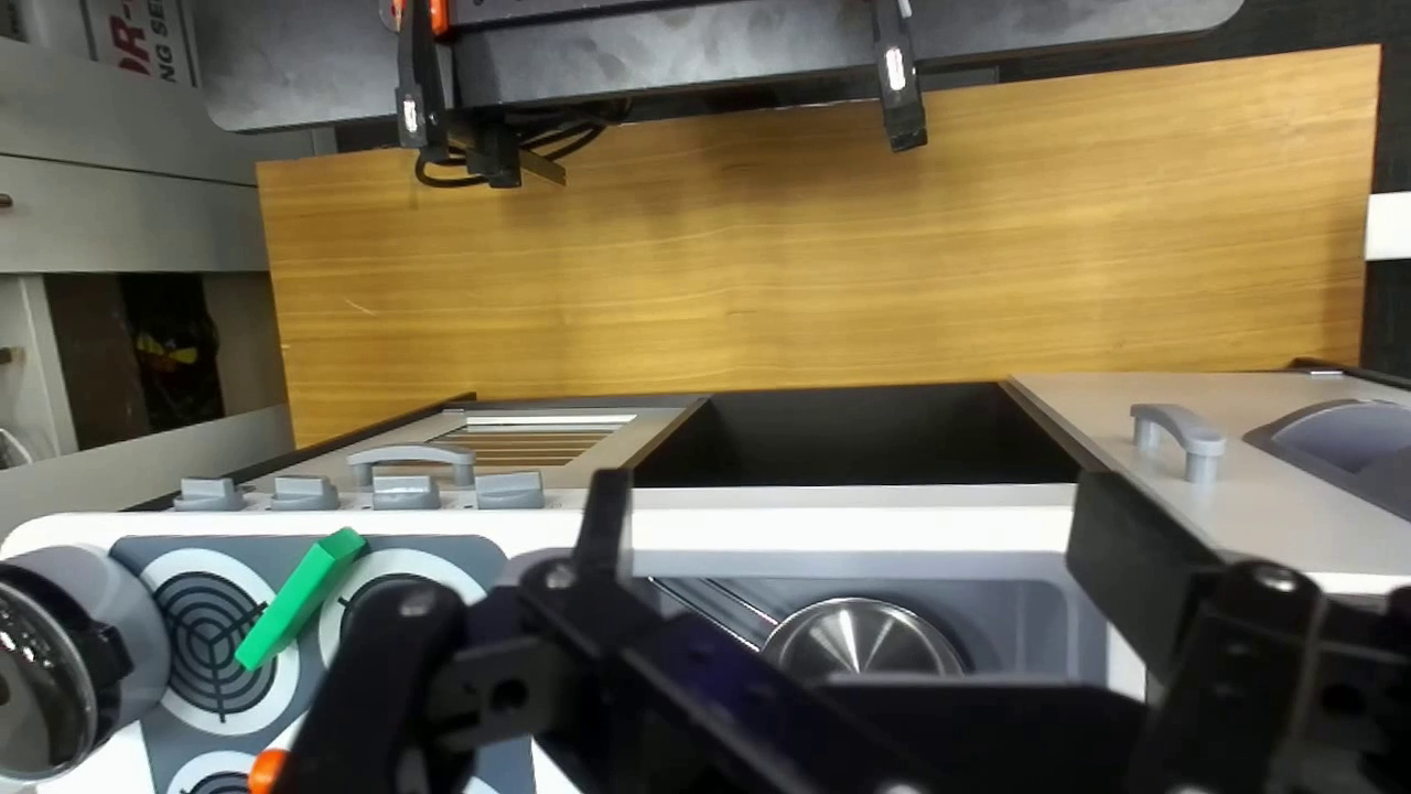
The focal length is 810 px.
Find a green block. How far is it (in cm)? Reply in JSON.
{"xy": [321, 571], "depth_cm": 41.9}
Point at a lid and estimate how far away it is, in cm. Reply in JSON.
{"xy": [46, 687], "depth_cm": 41.1}
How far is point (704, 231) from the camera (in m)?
0.909
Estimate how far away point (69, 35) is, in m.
1.021
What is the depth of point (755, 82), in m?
0.463
